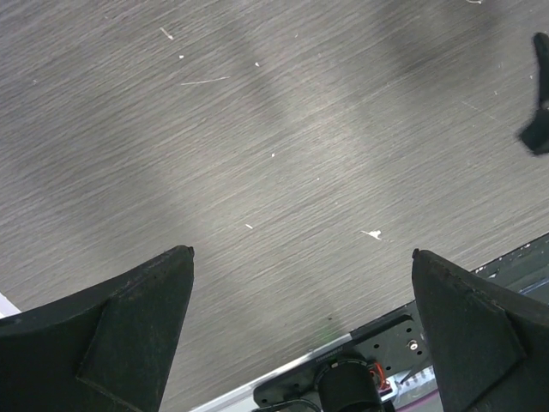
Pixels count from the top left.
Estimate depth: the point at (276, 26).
27.7 centimeters.
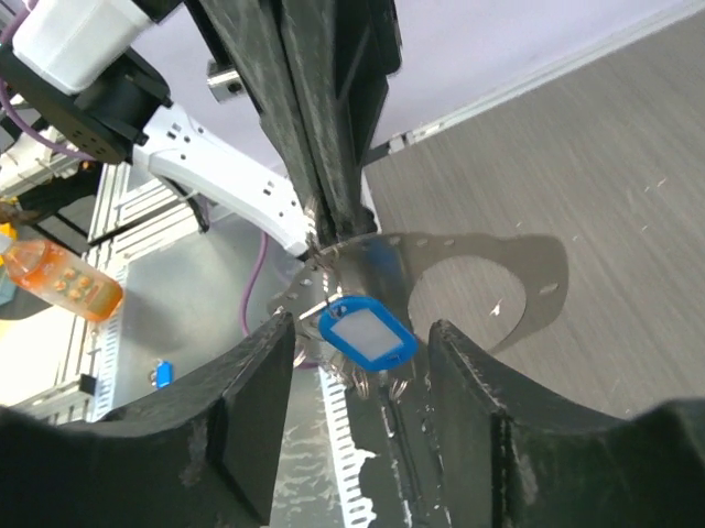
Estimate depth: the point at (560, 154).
61.9 centimeters.
